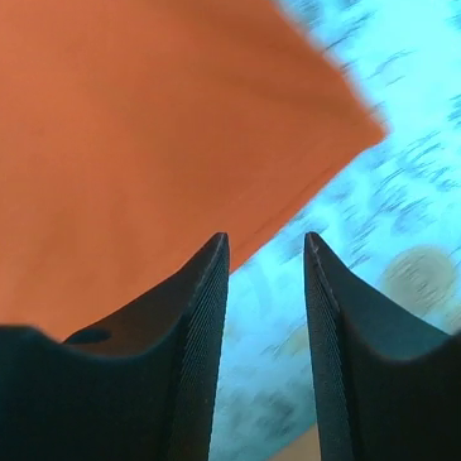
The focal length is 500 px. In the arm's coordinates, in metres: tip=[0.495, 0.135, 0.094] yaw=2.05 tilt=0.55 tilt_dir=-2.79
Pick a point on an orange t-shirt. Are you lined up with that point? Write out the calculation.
Orange t-shirt: pixel (94, 100)
Spot straight below the gripper: (254, 165)
Gap right in the picture ≈ -0.067 m
Gap up in the picture ≈ 0.030 m
Picture right, in the arm's axes = (cos(yaw), sin(yaw)) = (cos(2.05), sin(2.05)) = (-0.461, 0.887)
Picture up, in the arm's axes = (-sin(yaw), cos(yaw)) = (-0.887, -0.461)
Move = gap right · picture right + gap up · picture up = -0.067 · (-0.461, 0.887) + 0.030 · (-0.887, -0.461) = (0.004, -0.073) m
Target = tip + move = (0.495, 0.135) + (0.004, -0.073) = (0.499, 0.062) m
Length of the move = √(0.004² + (-0.073)²) = 0.073 m
Lined up (within 0.02 m)? 0.073 ≥ 0.02, so no
